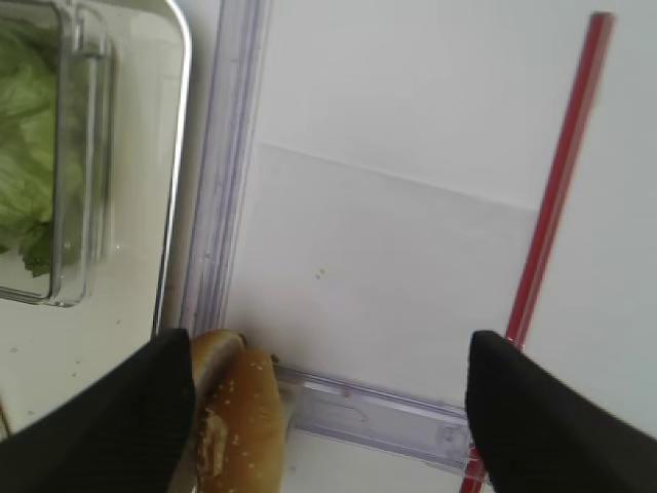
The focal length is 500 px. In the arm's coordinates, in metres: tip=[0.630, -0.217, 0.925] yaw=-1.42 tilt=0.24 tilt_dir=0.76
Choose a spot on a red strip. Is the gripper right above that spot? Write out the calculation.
Red strip: pixel (601, 23)
Spot straight below the gripper: (368, 243)
Gap right in the picture: about 0.105 m
Gap up in the picture: about 0.108 m
Picture right, in the arm's axes = (cos(yaw), sin(yaw)) = (cos(-1.42), sin(-1.42)) = (0.150, -0.989)
Picture up, in the arm's axes = (-sin(yaw), cos(yaw)) = (0.989, 0.150)
Move = gap right * picture right + gap up * picture up = 0.105 * (0.150, -0.989) + 0.108 * (0.989, 0.150) = (0.123, -0.088) m
New position = tip + move = (0.630, -0.217) + (0.123, -0.088) = (0.753, -0.305) m
Length of the move = sqrt(0.123^2 + (-0.088)^2) = 0.151 m
Lined up (within 0.02 m)? 0.151 >= 0.02, so no
